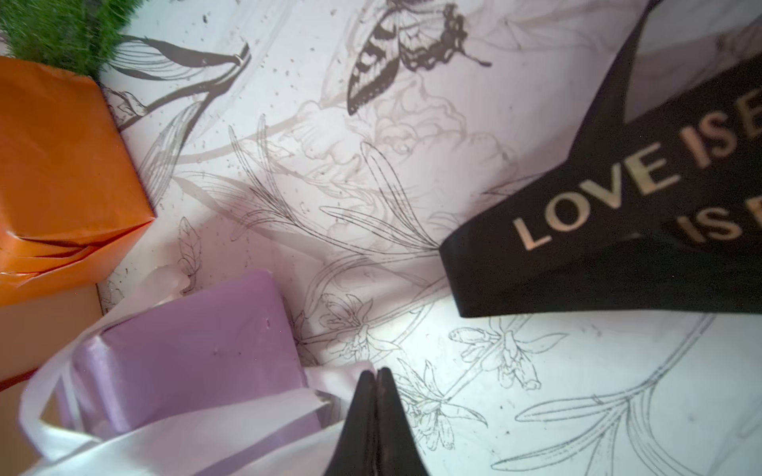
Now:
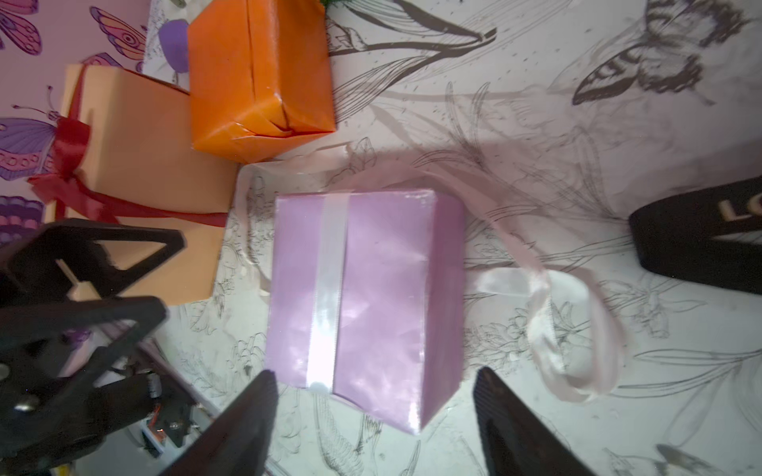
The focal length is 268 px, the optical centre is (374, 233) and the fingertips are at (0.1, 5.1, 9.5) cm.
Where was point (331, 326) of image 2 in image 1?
out of view
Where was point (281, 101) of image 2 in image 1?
[21, 237]
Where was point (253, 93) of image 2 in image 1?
out of view
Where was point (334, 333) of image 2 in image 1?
out of view
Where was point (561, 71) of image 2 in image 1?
[325, 75]
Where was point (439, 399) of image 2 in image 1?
out of view
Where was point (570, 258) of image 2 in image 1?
[411, 310]
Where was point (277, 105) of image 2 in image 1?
[21, 242]
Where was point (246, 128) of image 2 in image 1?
[19, 272]
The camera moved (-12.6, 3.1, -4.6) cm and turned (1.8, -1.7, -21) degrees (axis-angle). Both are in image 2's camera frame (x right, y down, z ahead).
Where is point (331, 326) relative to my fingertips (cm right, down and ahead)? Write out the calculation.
Match in image 1: out of view, so can't triangulate
Estimated depth ≈ 17.9 cm
Right of the camera ≈ -2.8 cm
Down from the camera ≈ 5.8 cm
From the fingertips = (right, down, depth) - fingertips = (-2.8, 5.8, 17.9) - (0.1, 5.1, 9.5) = (-2.9, 0.7, 8.4) cm
Would closing now pinch that exact spot? no
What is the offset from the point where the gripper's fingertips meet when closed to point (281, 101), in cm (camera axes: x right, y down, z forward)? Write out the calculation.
Match in image 1: (21, 237)
Lens distortion: small
Corrected for the turn = (21, 237) rotated by (-1.8, 1.7, 21) degrees = (63, 125)
Disparity in x = 63 - 281 = -218 px
Pixels from centre = 63 - 374 = -311 px
Depth = (focal length * move right - pixels from centre * move ahead) / disparity = (268 * (-12.6) - (-311) * (-4.6)) / (-218) = (-3376.8 - 1430.6) / (-218) = -4807.4 / (-218) = 22.1 cm
Right of the camera ≈ -7.6 cm
Down from the camera ≈ -10.1 cm
From the fingertips = (right, down, depth) - fingertips = (-7.6, -10.1, 22.1) - (0.1, 5.1, 9.5) = (-7.7, -15.2, 12.6) cm
Would closing now pinch that exact spot? no
